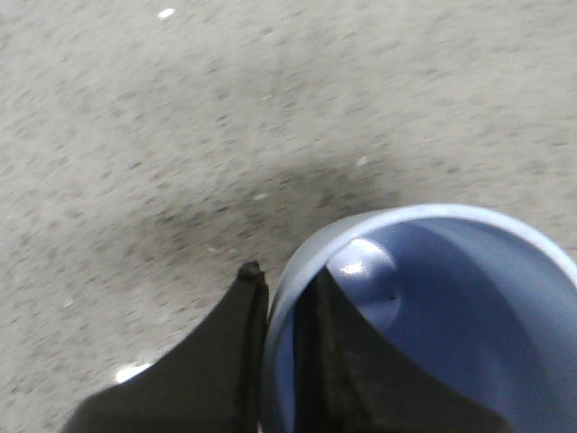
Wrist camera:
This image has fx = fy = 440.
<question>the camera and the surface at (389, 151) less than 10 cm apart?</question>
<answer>nope</answer>
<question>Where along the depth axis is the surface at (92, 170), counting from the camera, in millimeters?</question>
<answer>roughly 210 mm</answer>
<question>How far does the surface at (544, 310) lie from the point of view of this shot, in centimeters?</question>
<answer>roughly 11.7 cm</answer>
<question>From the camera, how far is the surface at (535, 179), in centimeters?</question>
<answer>roughly 22.2 cm</answer>
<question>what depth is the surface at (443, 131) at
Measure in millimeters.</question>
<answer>roughly 223 mm</answer>
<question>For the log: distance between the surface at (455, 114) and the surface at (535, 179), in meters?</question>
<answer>roughly 0.051 m</answer>
